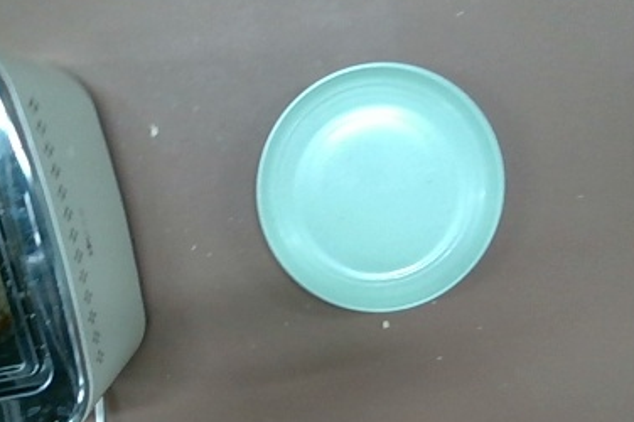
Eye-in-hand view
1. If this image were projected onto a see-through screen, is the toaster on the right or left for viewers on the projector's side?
left
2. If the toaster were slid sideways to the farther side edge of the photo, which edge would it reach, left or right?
right
